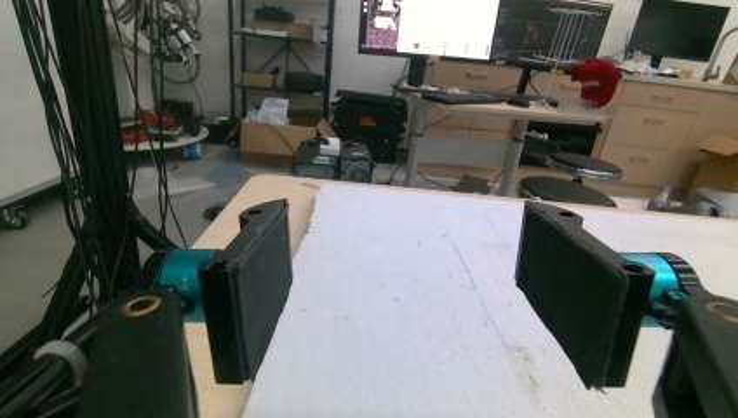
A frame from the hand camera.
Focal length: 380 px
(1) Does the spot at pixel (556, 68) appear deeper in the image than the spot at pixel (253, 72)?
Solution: no
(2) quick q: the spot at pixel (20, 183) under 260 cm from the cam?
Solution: yes
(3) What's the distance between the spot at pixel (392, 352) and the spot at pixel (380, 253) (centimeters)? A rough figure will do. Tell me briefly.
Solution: Around 11 cm, point to point.
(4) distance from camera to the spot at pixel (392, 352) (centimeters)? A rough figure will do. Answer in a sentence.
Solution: It's about 21 cm away.
